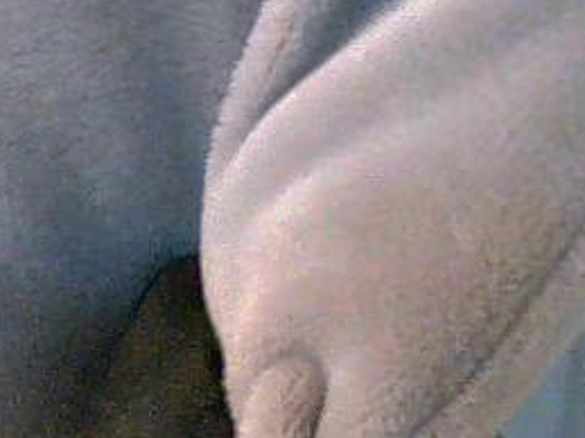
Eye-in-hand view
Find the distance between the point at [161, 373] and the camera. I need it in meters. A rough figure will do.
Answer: 0.07
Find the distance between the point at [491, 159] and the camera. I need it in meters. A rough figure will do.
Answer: 0.06
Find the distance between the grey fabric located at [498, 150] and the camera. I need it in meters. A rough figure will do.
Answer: 0.06
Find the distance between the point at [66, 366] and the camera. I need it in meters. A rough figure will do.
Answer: 0.09
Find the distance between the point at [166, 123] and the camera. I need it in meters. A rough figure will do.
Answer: 0.08
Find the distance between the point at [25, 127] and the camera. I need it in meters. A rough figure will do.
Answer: 0.08
